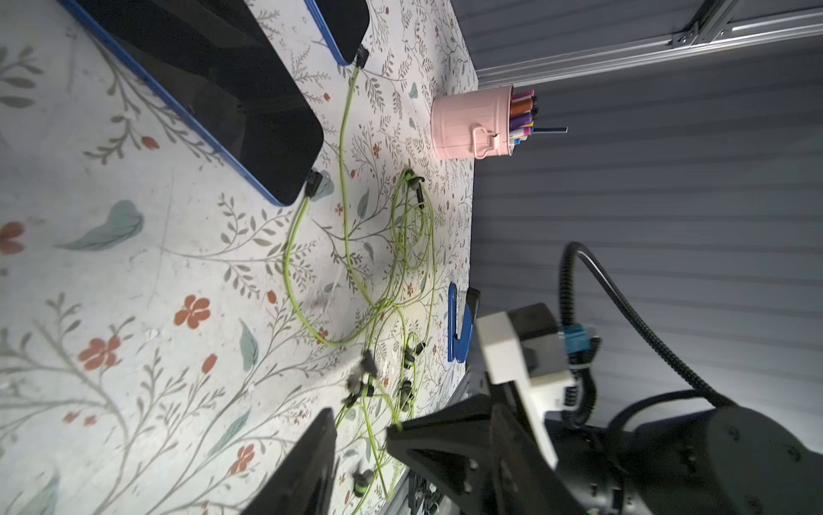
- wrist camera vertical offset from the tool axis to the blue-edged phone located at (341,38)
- Looks like 5.1 inches up.
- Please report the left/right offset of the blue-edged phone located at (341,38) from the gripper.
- Approximately 2.2 inches left.
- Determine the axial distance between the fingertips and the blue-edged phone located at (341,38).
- Approximately 8.6 inches.
